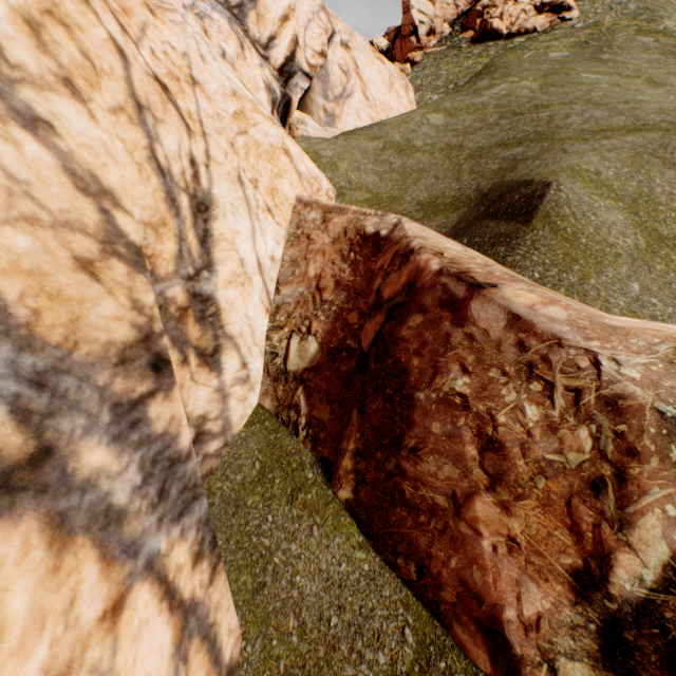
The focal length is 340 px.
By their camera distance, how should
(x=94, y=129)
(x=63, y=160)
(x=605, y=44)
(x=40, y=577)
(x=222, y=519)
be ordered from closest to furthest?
(x=40, y=577) < (x=63, y=160) < (x=94, y=129) < (x=222, y=519) < (x=605, y=44)

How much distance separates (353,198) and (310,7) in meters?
10.2

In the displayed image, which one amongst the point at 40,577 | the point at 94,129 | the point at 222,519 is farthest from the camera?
the point at 222,519

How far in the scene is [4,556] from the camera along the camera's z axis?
2.06m

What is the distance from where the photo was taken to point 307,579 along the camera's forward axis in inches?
159

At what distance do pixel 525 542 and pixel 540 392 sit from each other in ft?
4.71

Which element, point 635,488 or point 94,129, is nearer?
point 635,488

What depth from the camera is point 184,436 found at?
3.80 m

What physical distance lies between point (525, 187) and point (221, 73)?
721cm

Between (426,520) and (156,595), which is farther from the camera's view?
(426,520)

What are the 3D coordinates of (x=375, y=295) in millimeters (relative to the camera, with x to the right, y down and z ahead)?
(680, -776, 6133)

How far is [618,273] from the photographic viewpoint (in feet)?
18.0

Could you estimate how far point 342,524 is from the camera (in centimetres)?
435

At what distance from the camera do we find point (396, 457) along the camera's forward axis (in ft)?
13.6

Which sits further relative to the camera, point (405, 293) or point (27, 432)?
point (405, 293)

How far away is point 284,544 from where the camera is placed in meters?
4.40

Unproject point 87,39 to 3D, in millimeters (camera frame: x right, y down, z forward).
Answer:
(-2933, -3488, 3951)

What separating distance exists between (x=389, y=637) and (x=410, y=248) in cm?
506

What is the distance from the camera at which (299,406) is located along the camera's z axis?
580 centimetres

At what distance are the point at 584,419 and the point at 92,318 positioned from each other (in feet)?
15.6

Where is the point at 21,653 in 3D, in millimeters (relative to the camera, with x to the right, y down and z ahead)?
(-1852, 1846, 1979)

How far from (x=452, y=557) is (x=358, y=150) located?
13.6m

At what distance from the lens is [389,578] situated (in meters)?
3.78
